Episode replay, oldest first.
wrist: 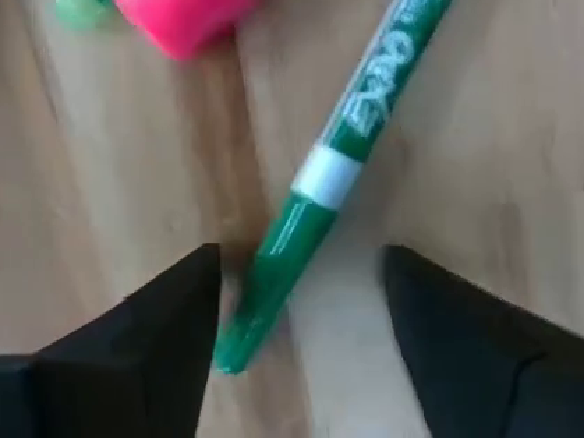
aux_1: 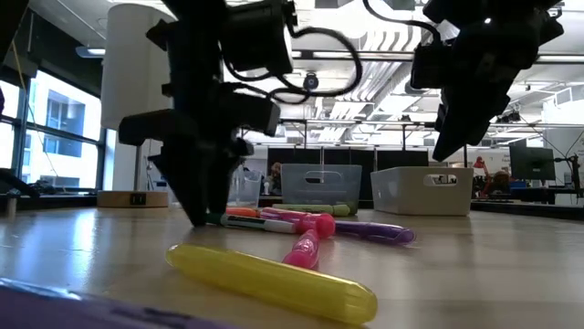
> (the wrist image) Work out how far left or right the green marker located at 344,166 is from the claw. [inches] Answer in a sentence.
The side-to-side move that centers the gripper on the green marker located at 344,166 is 0.2 in to the right.
